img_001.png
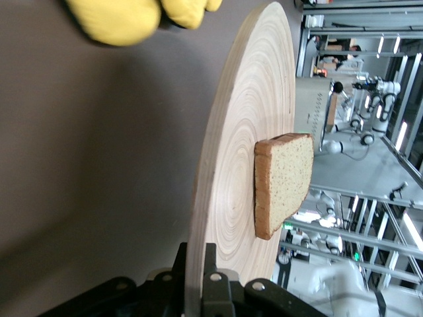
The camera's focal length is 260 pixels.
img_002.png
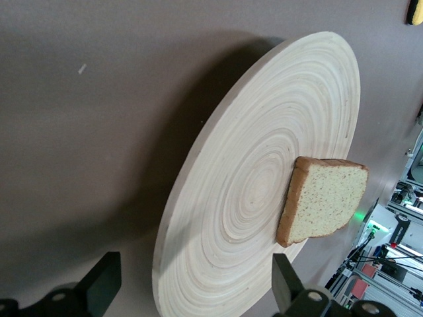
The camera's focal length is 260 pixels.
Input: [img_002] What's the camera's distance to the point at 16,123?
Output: Its depth is about 10.8 cm.
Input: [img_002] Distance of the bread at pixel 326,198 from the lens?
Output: Roughly 32.4 cm from the viewpoint.
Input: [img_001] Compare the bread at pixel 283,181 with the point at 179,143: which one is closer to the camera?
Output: The bread at pixel 283,181 is in front.
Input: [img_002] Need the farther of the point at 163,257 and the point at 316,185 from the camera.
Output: The point at 316,185.
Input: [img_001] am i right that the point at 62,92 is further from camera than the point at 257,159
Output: no
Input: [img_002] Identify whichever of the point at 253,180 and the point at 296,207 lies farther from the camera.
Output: The point at 296,207, I'd say.
